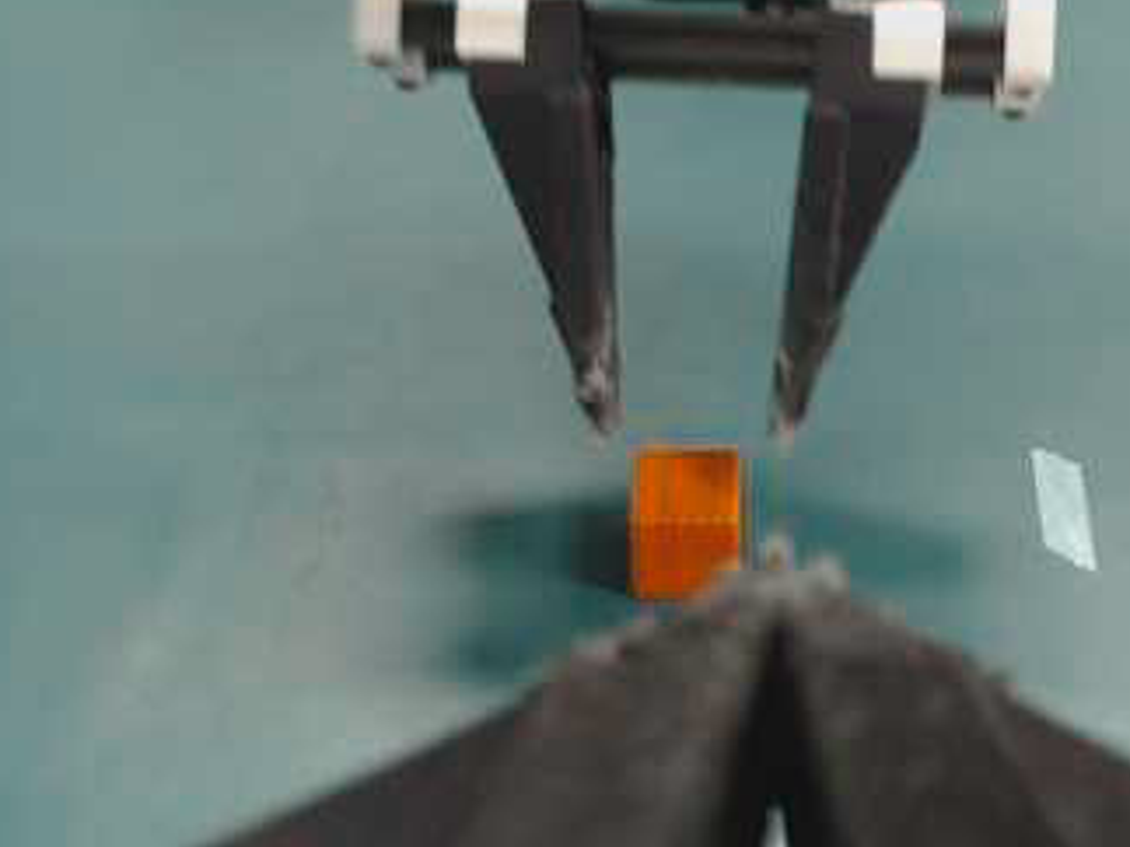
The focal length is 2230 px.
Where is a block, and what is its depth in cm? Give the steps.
Pixel: (683, 512)
Edges: (627, 523), (746, 523)
Size in pixels = 746 - 627 = 119 px
True size ≈ 2.8 cm
Distance = focal length * true size / size in pixels = 2230 * 2.8 / 119 = 52.5 cm
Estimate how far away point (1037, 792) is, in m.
0.083
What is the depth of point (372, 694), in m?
0.505
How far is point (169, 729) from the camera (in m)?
0.495
